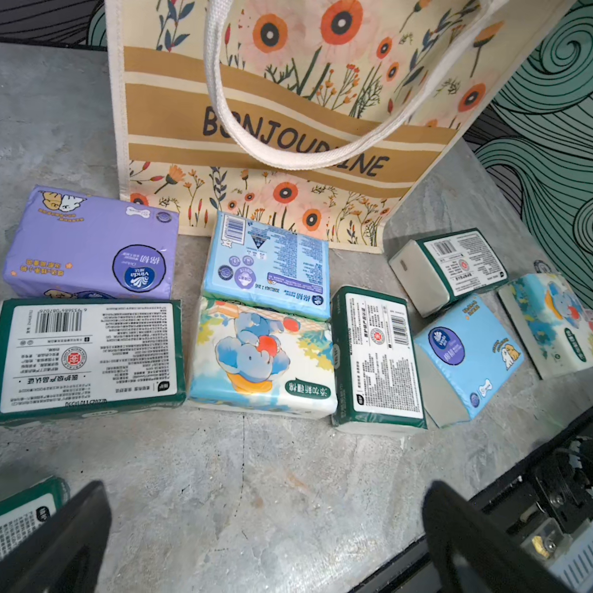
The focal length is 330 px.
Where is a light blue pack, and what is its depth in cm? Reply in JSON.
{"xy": [267, 266], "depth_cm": 34.6}
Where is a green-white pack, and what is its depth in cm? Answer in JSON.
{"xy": [86, 359], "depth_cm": 26.0}
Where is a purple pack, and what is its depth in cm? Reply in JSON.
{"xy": [92, 248], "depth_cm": 29.7}
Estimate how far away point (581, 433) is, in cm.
45.8
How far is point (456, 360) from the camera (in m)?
0.377
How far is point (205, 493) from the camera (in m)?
0.299
